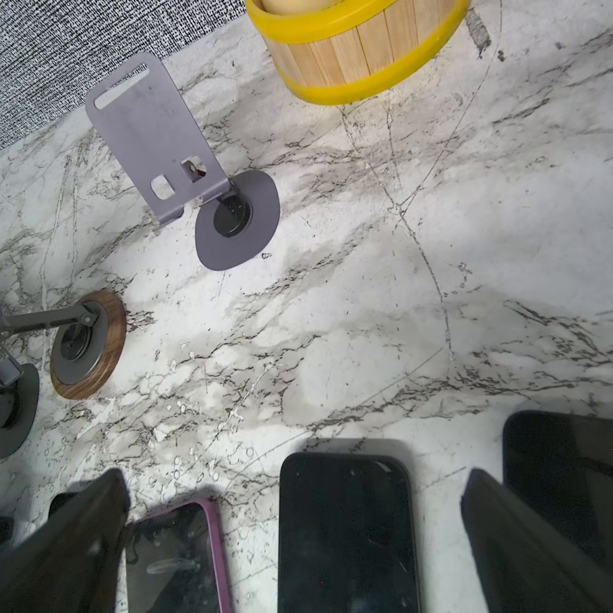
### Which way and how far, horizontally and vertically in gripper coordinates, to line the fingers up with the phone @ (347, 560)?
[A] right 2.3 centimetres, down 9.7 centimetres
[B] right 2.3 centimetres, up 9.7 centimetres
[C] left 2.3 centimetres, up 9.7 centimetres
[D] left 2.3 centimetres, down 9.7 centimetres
A

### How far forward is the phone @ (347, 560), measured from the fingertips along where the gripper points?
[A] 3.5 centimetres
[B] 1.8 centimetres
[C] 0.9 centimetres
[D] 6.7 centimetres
A

